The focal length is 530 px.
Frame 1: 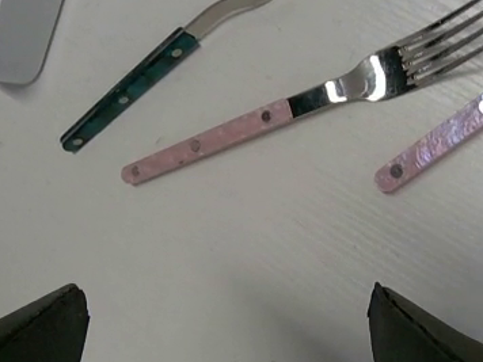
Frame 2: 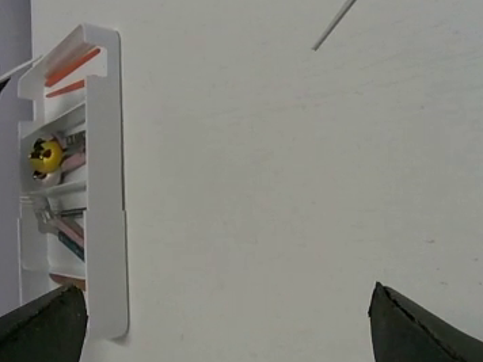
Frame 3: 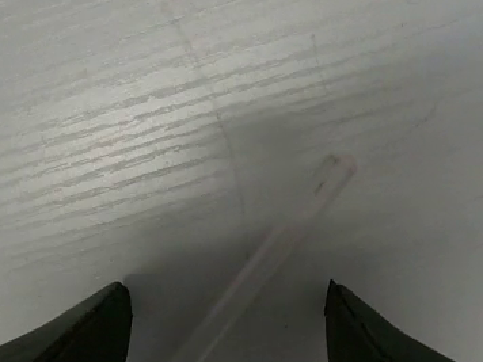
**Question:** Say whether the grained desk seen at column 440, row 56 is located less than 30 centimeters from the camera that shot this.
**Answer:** yes

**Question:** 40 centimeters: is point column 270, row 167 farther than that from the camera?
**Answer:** no

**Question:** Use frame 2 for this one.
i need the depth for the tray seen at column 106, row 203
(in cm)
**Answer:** 54.7 centimeters

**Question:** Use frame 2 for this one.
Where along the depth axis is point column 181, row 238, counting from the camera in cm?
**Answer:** 46.3 centimeters

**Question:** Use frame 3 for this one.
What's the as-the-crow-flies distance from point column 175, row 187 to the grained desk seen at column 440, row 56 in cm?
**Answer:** 8.0 centimeters

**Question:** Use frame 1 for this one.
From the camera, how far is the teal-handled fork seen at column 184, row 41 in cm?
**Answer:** 30.4 centimeters

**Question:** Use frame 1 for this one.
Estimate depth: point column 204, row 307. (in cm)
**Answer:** 30.8 centimeters

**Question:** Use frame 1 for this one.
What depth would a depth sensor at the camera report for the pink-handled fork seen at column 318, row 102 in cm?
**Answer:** 27.0 centimeters

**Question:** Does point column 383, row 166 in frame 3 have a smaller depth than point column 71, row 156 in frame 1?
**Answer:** yes

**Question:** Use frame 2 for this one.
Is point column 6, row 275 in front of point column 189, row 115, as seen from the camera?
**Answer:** no

